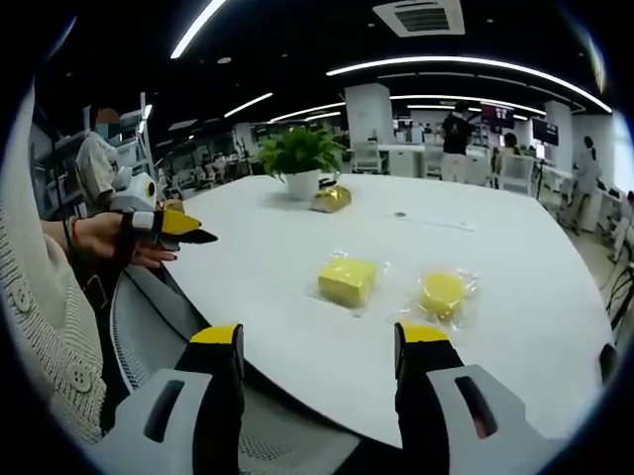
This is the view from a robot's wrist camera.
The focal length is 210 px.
- Is the spot at (250, 140) farther from the camera than the spot at (423, 223), or is it the other way around?
(a) the spot at (423, 223)
(b) the spot at (250, 140)
- (b) the spot at (250, 140)
- How far into the scene is the spot at (188, 180), counting from the camera?
(a) 2.319 m
(b) 4.773 m
- (b) 4.773 m
- i need the depth for the spot at (454, 203)
(a) 0.240 m
(b) 0.141 m
(c) 0.408 m
(d) 0.694 m
- (d) 0.694 m
- I'd like to know the distance between the spot at (423, 223) and the spot at (249, 205).
(a) 0.797 m
(b) 0.469 m
- (a) 0.797 m
